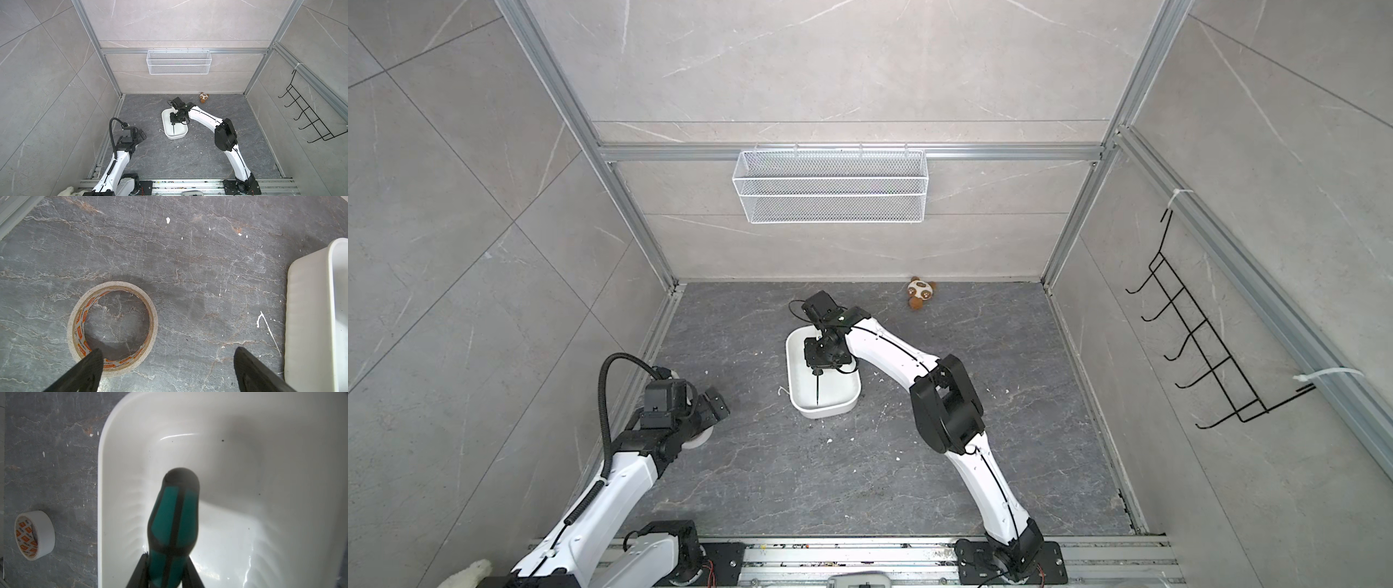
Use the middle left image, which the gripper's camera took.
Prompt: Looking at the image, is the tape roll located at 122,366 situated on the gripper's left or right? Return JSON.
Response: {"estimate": "left"}

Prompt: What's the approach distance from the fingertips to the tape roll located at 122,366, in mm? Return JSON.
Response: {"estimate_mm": 26}

